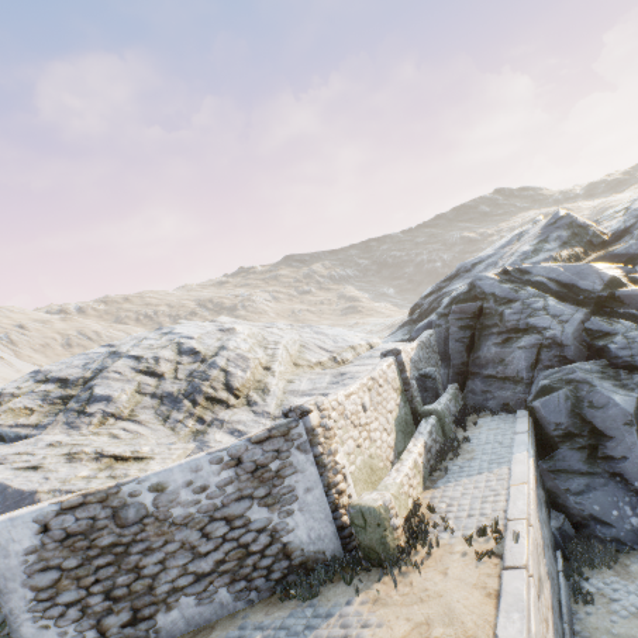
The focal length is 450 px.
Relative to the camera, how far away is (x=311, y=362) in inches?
789

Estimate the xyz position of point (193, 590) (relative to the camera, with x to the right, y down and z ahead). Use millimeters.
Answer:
(-2205, 4891, 7951)

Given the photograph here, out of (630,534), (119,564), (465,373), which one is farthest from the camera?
(465,373)

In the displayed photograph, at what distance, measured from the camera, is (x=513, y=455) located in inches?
409

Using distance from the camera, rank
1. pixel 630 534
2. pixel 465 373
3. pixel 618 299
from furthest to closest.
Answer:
pixel 465 373
pixel 618 299
pixel 630 534

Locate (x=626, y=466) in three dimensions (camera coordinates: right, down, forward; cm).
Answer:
(824, 398, 1089)

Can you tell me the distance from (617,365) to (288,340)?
13.9 meters

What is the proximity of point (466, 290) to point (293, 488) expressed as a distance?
12068 millimetres

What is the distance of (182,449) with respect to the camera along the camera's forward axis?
12.4m

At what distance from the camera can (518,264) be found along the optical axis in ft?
64.0

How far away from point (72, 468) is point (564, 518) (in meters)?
12.7

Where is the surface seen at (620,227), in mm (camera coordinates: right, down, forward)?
(15713, -4702, 22253)

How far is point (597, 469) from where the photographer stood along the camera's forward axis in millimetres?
11317

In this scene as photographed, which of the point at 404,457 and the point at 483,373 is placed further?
the point at 483,373

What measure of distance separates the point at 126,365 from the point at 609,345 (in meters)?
16.6

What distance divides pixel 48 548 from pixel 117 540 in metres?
1.03

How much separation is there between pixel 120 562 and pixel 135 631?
1260mm

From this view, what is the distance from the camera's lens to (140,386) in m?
16.3

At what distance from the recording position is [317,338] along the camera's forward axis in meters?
23.7

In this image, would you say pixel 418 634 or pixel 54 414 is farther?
pixel 54 414

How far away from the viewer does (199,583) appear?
26.2 ft

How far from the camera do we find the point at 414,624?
19.9 ft

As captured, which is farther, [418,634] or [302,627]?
[302,627]
